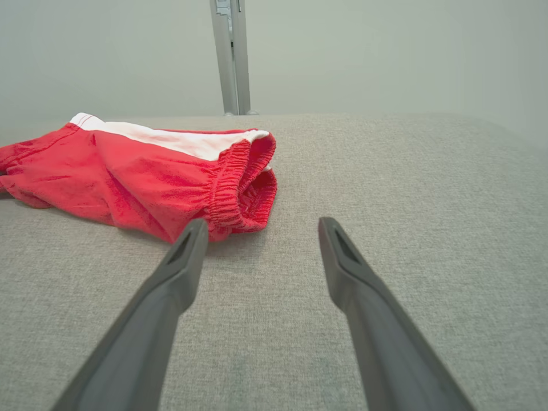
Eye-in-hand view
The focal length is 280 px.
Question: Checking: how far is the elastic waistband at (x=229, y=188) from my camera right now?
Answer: Around 17.3 centimeters.

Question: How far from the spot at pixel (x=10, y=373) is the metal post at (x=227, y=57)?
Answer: Around 57.6 centimeters.

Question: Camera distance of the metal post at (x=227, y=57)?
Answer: Around 55.9 centimeters.

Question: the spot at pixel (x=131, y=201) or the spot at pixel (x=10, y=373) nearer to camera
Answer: The spot at pixel (x=10, y=373).

